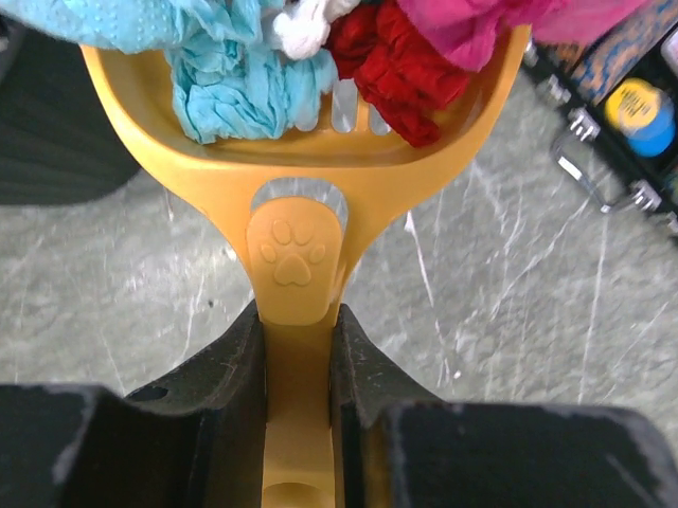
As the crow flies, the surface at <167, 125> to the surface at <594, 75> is 448 millimetres.
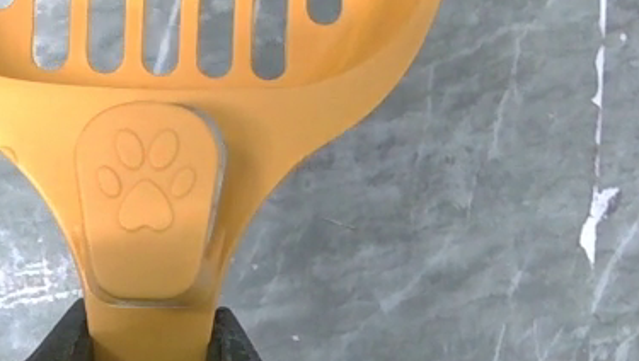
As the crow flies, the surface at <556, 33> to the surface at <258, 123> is 213 millimetres.
